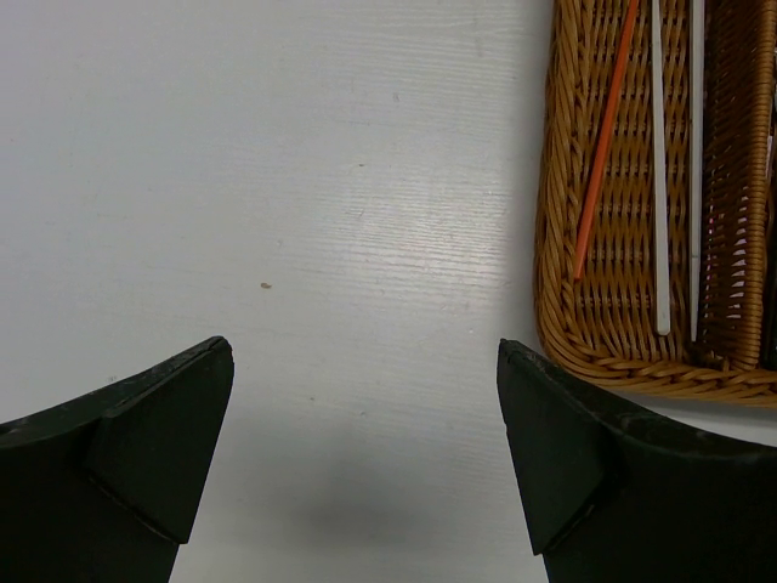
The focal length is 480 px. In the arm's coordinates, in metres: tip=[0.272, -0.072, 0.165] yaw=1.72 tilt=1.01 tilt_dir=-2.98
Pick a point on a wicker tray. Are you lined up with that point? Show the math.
Wicker tray: at (595, 322)
Where the gripper would land, going straight down: (379, 352)
Offset right in the image ≈ 0.131 m
Offset up in the image ≈ 0.017 m
Image right, in the arm's axes = (cos(yaw), sin(yaw)) = (cos(1.72), sin(1.72)) = (-0.149, 0.989)
Image up, in the arm's axes = (-sin(yaw), cos(yaw)) = (-0.989, -0.149)
Move = offset right × image right + offset up × image up = 0.131 × (-0.149, 0.989) + 0.017 × (-0.989, -0.149) = (-0.036, 0.127) m
Target = tip + move = (0.272, -0.072) + (-0.036, 0.127) = (0.236, 0.055) m
Length of the move = √((-0.036)² + 0.127²) = 0.132 m
Lined up (within 0.02 m)? 0.132 ≥ 0.02, so no
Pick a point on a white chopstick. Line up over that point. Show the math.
White chopstick: at (659, 148)
Where the gripper would land, going straight down: (379, 352)
Offset right in the image ≈ 0.172 m
Offset up in the image ≈ 0.122 m
Image right, in the arm's axes = (cos(yaw), sin(yaw)) = (cos(1.72), sin(1.72)) = (-0.149, 0.989)
Image up, in the arm's axes = (-sin(yaw), cos(yaw)) = (-0.989, -0.149)
Move = offset right × image right + offset up × image up = 0.172 × (-0.149, 0.989) + 0.122 × (-0.989, -0.149) = (-0.146, 0.152) m
Target = tip + move = (0.272, -0.072) + (-0.146, 0.152) = (0.126, 0.080) m
Length of the move = √((-0.146)² + 0.152²) = 0.211 m
Lined up to begin with (within 0.02 m)? 0.211 ≥ 0.02, so no
